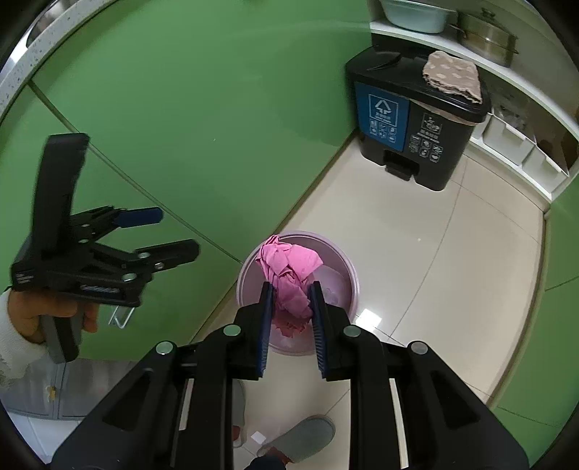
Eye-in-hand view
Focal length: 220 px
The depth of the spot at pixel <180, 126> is 11 inches.
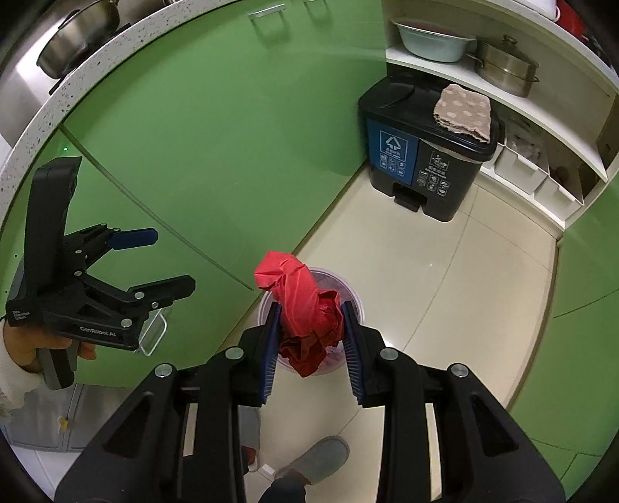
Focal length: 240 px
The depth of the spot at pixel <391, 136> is 23 inches.
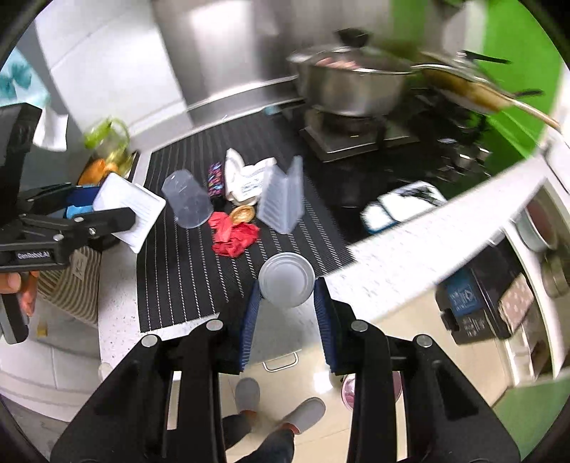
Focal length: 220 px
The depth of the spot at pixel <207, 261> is 11 inches.
